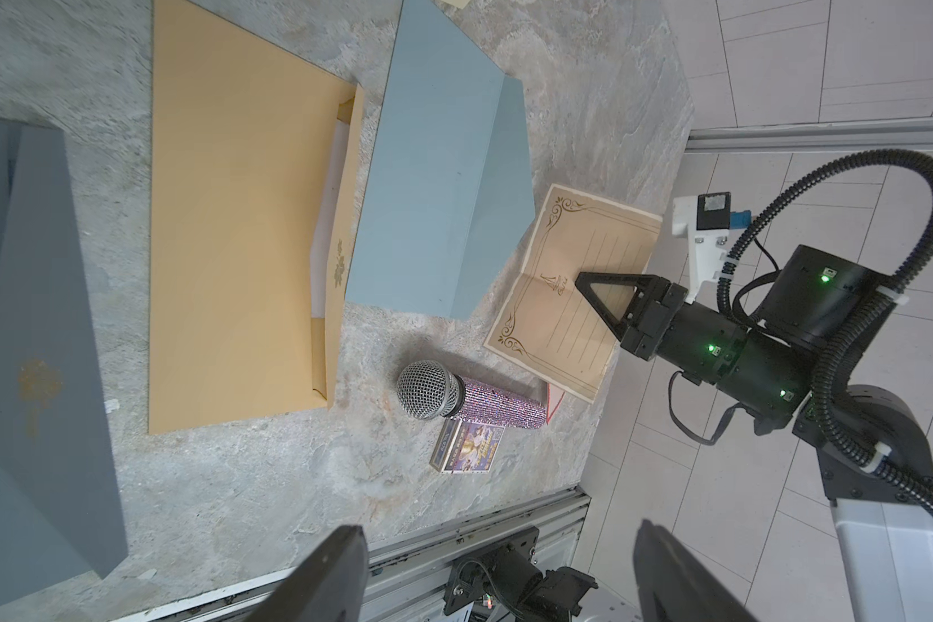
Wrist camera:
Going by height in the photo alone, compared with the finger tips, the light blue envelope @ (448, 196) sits higher.
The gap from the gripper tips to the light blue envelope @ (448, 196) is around 29.2cm.
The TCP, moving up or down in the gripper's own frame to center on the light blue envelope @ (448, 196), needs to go 3.2cm up.
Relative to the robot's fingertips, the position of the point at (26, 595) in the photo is lower.
